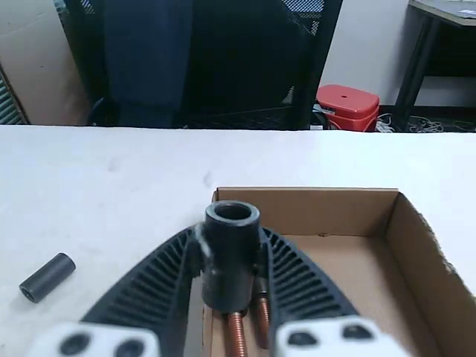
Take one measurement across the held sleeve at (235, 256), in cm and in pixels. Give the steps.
True size: about 2.0 cm
Edges: (203, 255), (258, 258)
Apparent size = sqrt((258 - 203)^2 + (258 - 255)^2) = 55 px
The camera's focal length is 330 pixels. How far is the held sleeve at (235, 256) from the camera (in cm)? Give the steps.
Distance from the camera = focal length * true size / apparent size = 330 * 2.0 / 55 = 12.0 cm
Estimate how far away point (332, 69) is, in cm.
170.0
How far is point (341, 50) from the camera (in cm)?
165.1
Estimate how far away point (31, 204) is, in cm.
32.2
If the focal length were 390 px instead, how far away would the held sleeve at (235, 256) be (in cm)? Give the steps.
Distance from the camera = focal length * true size / apparent size = 390 * 2.0 / 55 = 14.2 cm
